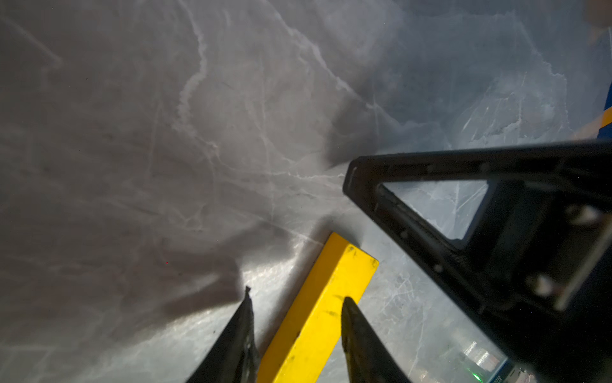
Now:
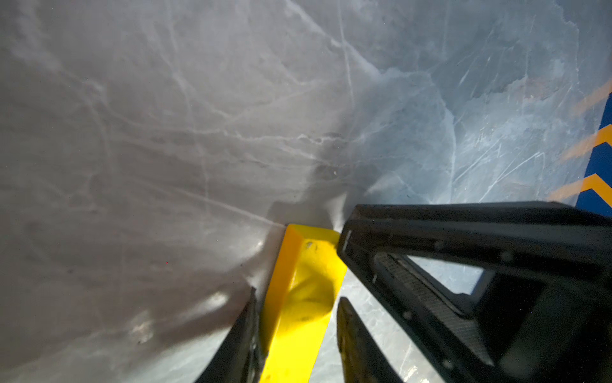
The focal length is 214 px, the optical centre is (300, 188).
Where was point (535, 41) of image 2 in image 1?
[527, 91]
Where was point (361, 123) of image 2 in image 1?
hidden
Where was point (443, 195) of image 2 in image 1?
[449, 221]
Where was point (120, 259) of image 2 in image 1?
[210, 266]
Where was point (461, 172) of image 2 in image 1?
[464, 201]
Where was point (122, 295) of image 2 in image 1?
[208, 293]
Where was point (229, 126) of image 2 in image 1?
[291, 169]
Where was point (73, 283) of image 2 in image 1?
[179, 282]
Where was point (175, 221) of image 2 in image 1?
[249, 238]
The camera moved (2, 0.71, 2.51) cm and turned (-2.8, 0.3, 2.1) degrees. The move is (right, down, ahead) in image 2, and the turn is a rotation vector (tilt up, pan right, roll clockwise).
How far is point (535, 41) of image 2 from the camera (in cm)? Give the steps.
In image 1: (527, 91)
Lens distortion: small, but non-square pixels can throw off triangulation
Depth ≈ 16.2 cm
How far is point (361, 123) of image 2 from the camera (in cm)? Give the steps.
In image 1: hidden, so can't triangulate
Depth ≈ 10.2 cm
